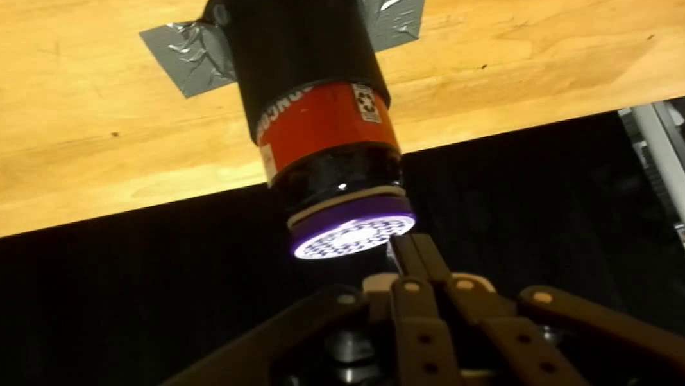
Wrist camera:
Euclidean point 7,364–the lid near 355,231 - 706 mm
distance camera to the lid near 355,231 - 219 mm
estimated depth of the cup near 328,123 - 218 mm
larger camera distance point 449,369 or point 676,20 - point 676,20
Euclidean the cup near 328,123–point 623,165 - 943 mm
